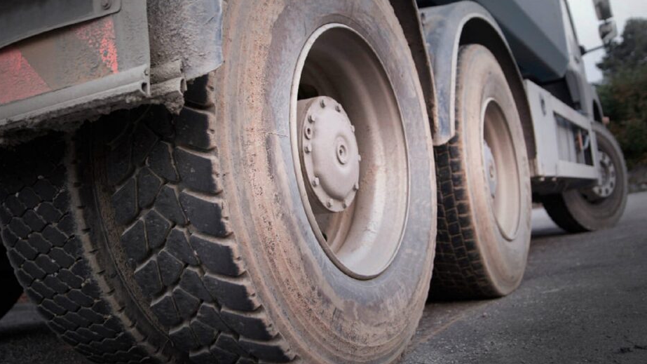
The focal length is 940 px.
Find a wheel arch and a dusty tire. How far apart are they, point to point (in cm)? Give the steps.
Wheel arch: at (445, 61), depth ≈ 309.5 cm
Dusty tire: at (227, 200), depth ≈ 196.4 cm
Offset in the image plane ≈ 75.9 cm
Depth offset = 309.5 − 196.4 = 113.1 cm
Straight-line distance = √(offset in the image plane² + depth offset²) = √(75.9² + 113.1²) = 136.2 cm
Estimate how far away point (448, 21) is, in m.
3.199
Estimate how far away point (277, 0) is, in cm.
220.0
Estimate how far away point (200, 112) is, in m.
1.975
